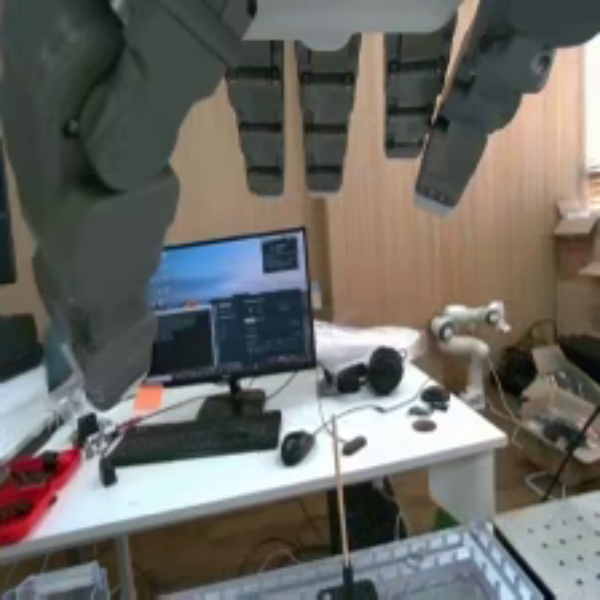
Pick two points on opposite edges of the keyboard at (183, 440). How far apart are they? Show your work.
Actual size ≈ 43.2 cm
Edges: (117, 448), (280, 429)
Apparent size = √((280 − 117)² + (448 − 429)²) = 164 px
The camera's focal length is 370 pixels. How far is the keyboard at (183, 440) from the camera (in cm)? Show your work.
Depth = focal length × actual size ÷ apparent size = 370 × 43.2 ÷ 164 = 97.5 cm
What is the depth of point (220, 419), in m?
1.045
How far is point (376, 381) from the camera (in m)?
1.087
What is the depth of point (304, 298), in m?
1.111
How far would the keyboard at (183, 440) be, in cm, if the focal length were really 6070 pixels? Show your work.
Depth = focal length × actual size ÷ apparent size = 6070 × 43.2 ÷ 164 = 1598.9 cm
